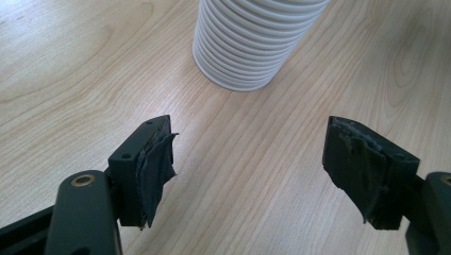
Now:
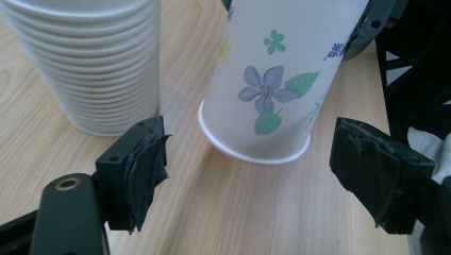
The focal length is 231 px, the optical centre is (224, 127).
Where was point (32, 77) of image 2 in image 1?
[170, 13]
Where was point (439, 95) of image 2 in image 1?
out of view
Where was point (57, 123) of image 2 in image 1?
[186, 62]
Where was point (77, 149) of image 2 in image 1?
[198, 90]
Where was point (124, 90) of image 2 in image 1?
[277, 46]
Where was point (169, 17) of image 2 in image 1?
out of view
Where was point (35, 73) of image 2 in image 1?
[175, 10]
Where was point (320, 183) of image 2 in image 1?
hidden
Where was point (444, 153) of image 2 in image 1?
out of view
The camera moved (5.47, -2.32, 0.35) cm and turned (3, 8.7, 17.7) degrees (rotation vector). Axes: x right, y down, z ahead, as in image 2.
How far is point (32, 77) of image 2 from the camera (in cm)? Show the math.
In image 1: (170, 13)
Lens distortion: small
With the camera's turn undone = (170, 13) rotated by (-3, -8.7, -17.7) degrees = (101, 49)
Disparity in x = 101 − 32 = 69 px
Pixels from centre = 101 − 224 = -123 px
Depth = (focal length × move right − pixels from centre × move ahead) / disparity = (231 × 5.47 − (-123) × 0.35) / 69 = (1263.57 − (-43.05)) / 69 = 1306.62 / 69 = 18.9 cm
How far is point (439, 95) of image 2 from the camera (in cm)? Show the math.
In image 1: out of view, so can't triangulate
Depth by eye ≈ 28.6 cm
